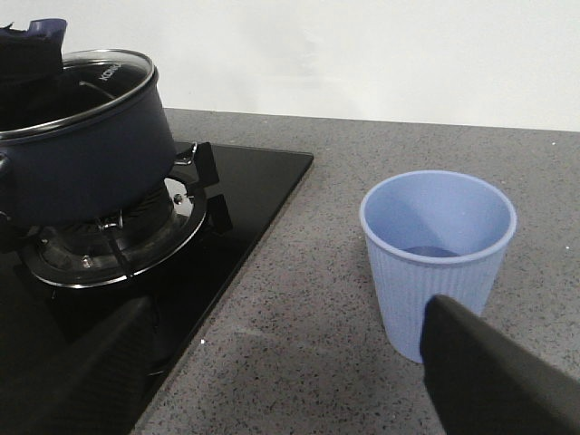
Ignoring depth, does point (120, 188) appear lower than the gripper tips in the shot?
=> no
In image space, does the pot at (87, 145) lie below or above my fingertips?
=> above
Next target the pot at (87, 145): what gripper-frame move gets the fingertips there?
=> left 142mm / up 2mm / forward 213mm
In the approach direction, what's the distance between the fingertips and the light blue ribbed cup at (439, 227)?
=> 176mm
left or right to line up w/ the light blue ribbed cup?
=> right
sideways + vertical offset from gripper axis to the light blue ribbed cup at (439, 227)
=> right 101mm / down 46mm
